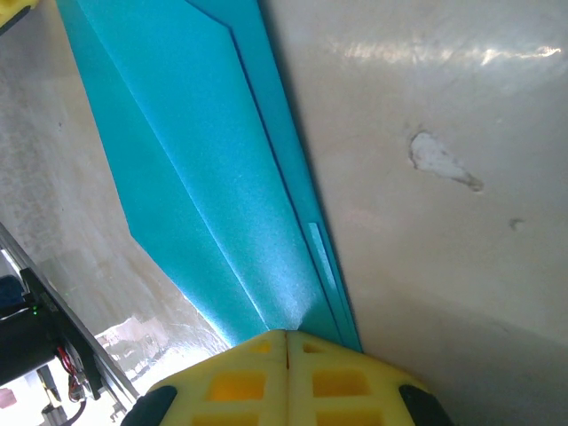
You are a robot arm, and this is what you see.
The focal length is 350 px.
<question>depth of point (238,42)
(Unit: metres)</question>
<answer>0.07</answer>
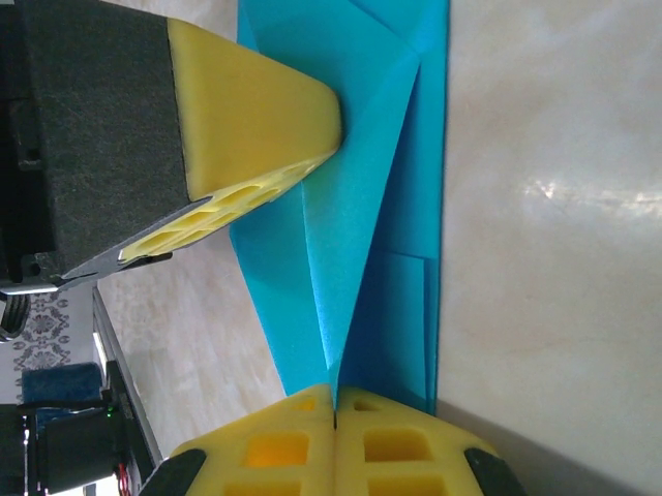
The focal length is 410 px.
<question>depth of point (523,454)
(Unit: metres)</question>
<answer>0.07</answer>
